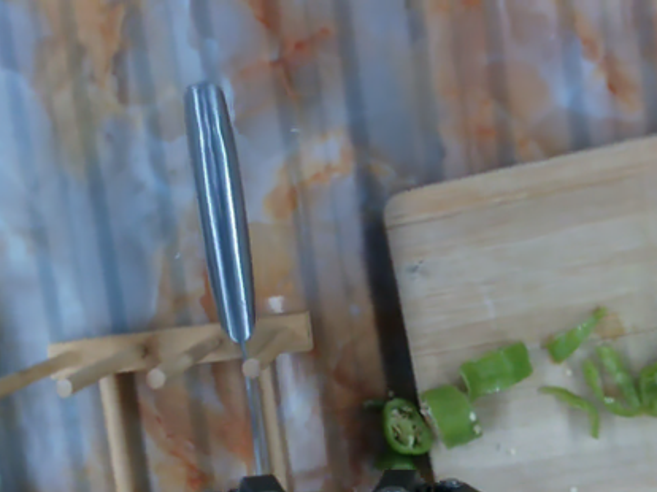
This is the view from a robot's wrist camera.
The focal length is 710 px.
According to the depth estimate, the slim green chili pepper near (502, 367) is 38.1 cm from the camera.
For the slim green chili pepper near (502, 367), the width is 2.0 cm.
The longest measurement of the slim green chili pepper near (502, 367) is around 3.6 cm.
